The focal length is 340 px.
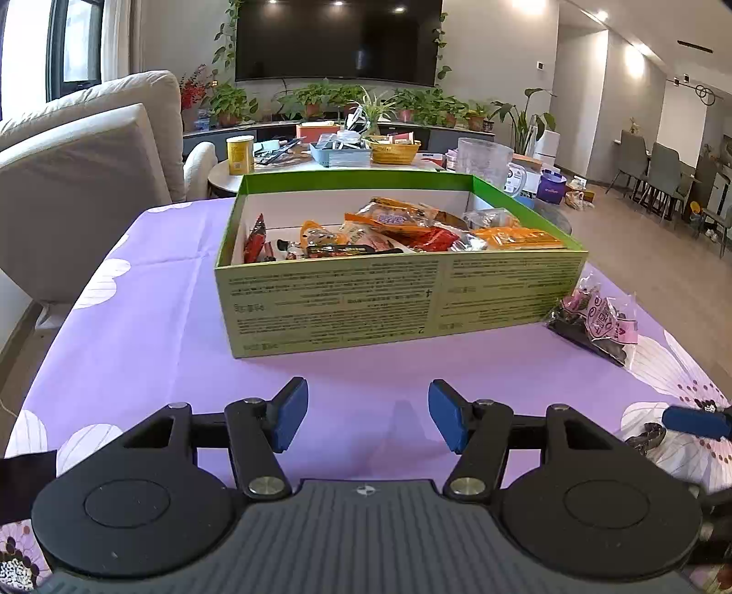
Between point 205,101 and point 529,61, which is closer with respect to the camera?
point 205,101

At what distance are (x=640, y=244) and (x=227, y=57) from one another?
3.45 meters

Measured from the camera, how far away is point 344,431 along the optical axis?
6.88 inches

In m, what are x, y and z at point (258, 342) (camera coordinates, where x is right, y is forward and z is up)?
(-0.067, 0.207, -0.021)

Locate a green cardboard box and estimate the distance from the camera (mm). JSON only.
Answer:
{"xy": [367, 297], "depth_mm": 207}

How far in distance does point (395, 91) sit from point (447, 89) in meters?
0.47

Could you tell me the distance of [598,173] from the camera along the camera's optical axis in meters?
3.46

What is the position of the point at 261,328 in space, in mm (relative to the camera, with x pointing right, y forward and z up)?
(-63, 201, -12)

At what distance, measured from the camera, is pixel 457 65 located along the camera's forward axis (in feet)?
7.53

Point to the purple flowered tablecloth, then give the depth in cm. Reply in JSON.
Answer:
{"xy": [160, 320], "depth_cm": 23.4}

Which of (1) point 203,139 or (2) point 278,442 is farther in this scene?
(1) point 203,139

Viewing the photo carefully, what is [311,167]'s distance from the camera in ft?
3.30

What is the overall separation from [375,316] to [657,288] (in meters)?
2.19

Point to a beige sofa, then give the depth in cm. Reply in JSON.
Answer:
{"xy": [92, 151], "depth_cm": 39.5}

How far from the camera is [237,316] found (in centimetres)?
19.1

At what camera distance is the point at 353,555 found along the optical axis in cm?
4.3

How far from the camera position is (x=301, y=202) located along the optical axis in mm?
359

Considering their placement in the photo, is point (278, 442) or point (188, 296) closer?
point (278, 442)

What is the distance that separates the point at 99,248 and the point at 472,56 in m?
3.05

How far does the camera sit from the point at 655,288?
1514mm
